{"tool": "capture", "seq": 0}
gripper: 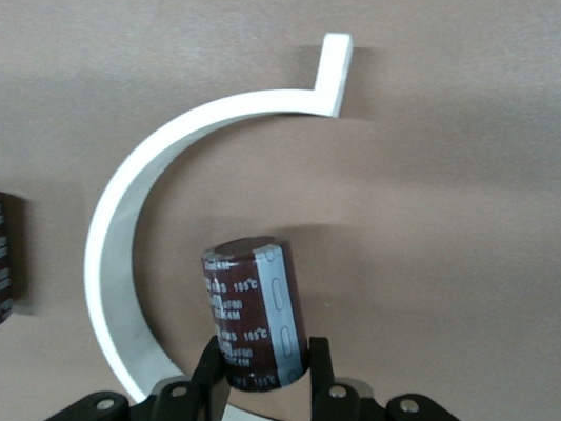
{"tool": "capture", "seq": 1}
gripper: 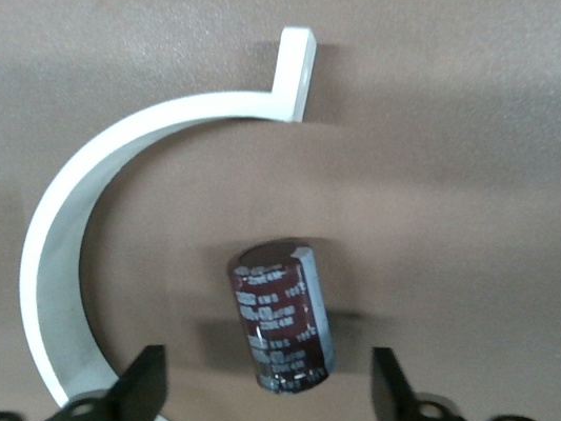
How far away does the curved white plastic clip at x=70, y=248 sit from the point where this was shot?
16 centimeters
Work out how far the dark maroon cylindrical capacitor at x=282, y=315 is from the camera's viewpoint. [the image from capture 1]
13 centimeters
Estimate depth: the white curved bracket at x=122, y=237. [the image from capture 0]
17 centimeters
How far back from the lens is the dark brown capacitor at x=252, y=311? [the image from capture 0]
12 centimeters
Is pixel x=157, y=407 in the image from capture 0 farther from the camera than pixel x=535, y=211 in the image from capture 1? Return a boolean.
false
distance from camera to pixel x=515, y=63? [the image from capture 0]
14 centimeters
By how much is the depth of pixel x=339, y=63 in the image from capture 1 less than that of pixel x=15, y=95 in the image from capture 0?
4 centimeters
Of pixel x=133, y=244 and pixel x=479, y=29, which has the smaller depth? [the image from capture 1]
pixel x=479, y=29
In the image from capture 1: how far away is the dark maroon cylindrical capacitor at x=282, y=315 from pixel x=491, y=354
9 centimeters
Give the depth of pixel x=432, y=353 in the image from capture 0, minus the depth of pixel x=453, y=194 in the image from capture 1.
3 centimeters
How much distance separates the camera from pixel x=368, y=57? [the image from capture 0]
15 centimeters
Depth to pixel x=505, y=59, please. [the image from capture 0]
14 centimeters
